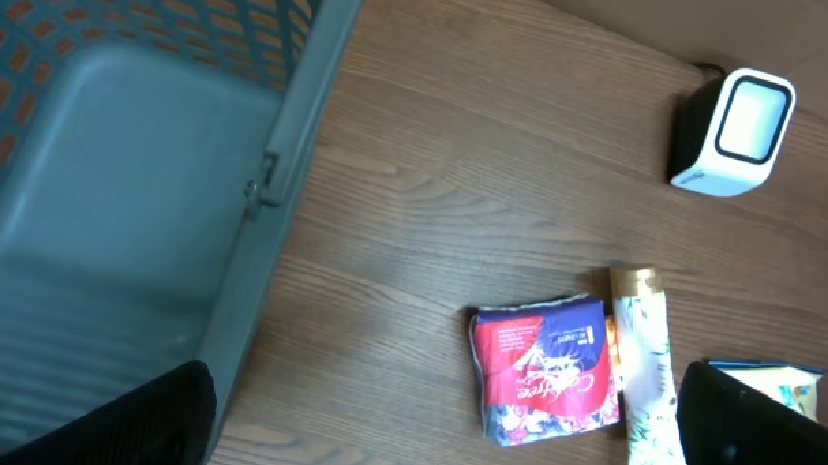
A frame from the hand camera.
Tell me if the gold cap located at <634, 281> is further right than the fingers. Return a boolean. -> True
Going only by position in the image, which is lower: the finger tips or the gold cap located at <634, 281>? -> The finger tips
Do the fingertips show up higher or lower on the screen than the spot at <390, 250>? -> Lower
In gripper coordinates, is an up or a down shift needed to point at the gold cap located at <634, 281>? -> Down
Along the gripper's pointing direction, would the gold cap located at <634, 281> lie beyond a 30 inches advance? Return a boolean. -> False
